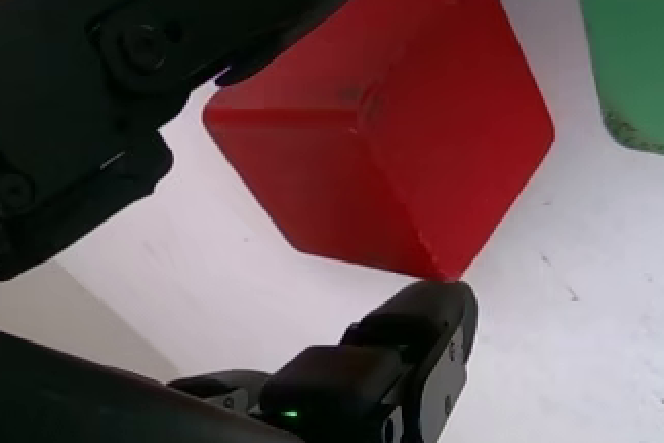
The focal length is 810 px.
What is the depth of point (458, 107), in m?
0.160
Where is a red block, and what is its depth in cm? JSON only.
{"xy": [398, 132], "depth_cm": 14.9}
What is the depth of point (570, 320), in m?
0.242
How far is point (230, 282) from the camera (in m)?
0.432
